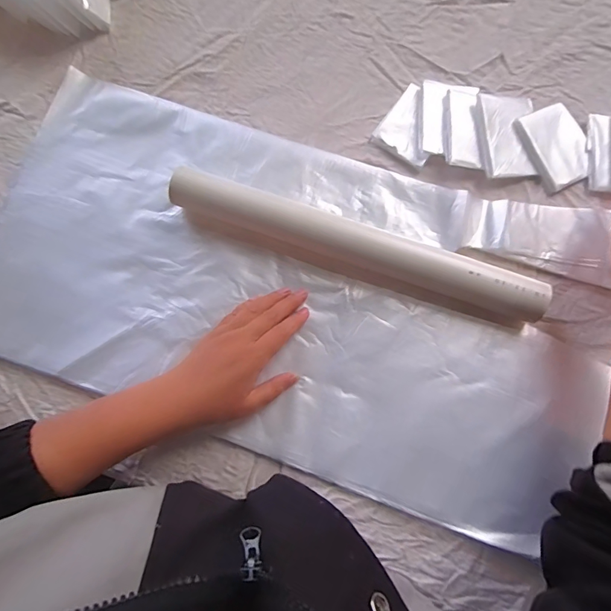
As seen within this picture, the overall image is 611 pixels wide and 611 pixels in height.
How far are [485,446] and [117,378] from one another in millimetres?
344

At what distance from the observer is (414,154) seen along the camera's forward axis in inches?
16.56

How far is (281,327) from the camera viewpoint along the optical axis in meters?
0.371

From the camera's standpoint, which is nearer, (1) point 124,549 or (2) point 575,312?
(1) point 124,549

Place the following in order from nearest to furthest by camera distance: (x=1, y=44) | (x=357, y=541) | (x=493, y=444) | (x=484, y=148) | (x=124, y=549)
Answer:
(x=357, y=541) → (x=124, y=549) → (x=493, y=444) → (x=484, y=148) → (x=1, y=44)

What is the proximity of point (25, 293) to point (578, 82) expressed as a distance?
0.618 metres

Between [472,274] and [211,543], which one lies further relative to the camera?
[472,274]

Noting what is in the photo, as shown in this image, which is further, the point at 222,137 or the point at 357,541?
the point at 222,137

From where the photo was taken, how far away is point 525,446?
1.175ft

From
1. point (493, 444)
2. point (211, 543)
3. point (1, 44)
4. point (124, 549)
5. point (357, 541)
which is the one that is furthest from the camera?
point (1, 44)

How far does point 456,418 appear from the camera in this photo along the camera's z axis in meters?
0.369

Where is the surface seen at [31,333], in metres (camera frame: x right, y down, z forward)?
(-0.265, 0.028, 0.397)

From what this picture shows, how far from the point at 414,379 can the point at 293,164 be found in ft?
0.800

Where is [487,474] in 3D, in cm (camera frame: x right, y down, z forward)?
(15.9, 14.9, 35.5)

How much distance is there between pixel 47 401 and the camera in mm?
392

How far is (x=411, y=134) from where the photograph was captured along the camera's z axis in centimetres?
42.2

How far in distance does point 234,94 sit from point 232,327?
264mm

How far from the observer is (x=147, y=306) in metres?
0.400

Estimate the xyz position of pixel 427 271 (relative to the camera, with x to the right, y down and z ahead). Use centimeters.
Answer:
(11.3, -3.1, 37.5)

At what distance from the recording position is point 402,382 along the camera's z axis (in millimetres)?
381

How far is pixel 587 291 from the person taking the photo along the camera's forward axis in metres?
0.396

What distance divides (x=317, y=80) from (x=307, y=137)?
0.071 meters

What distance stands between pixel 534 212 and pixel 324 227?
0.687 ft
